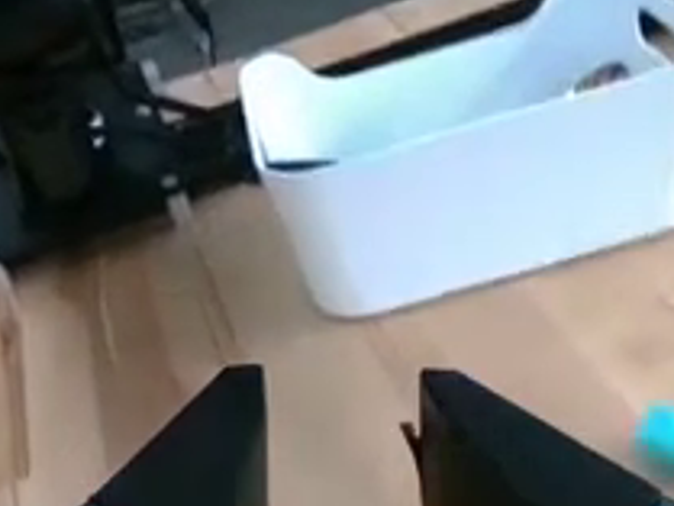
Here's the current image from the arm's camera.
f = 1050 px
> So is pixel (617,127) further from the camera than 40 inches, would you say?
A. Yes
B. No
B
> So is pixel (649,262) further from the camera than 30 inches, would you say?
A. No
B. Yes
A
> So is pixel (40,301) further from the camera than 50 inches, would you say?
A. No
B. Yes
A
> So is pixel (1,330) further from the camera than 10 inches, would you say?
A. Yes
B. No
A
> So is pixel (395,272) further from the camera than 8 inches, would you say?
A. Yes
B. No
A
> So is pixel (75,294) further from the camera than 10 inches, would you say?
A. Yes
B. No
A
